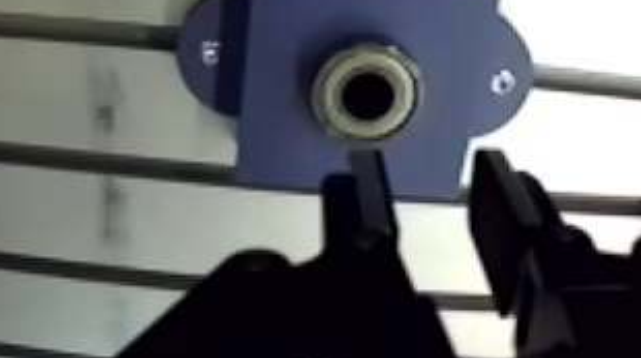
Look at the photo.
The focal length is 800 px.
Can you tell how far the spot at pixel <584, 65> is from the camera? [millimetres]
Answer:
271 mm.
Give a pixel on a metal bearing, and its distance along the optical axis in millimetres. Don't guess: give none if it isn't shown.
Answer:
<369, 92>, 242 mm
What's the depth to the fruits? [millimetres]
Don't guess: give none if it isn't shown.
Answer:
none
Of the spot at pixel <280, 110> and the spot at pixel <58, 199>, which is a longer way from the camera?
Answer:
The spot at pixel <58, 199>.
